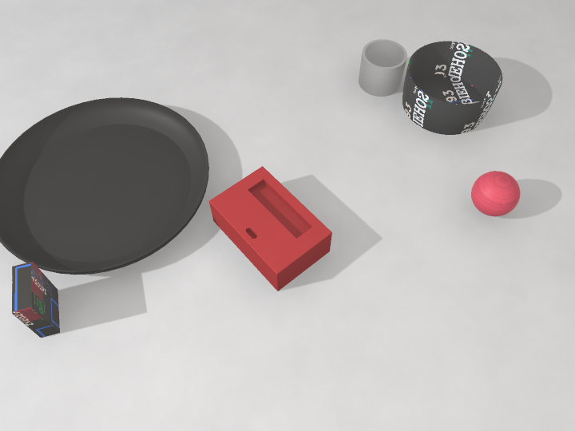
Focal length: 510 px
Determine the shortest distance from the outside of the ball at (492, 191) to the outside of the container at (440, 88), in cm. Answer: 7.1cm.
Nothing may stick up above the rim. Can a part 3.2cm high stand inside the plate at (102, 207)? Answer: Nope.
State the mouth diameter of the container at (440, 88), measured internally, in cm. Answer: 9.5cm.
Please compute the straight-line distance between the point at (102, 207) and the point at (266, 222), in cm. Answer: 16.8cm.
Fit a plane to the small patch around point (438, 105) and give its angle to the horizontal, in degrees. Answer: 90 degrees.
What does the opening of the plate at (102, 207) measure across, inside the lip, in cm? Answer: 20.7cm.
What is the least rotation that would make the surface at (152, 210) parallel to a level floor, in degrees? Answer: 0 degrees.
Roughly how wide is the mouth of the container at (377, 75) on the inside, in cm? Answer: 4.3cm.
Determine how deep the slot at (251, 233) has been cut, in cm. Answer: 0.7cm.
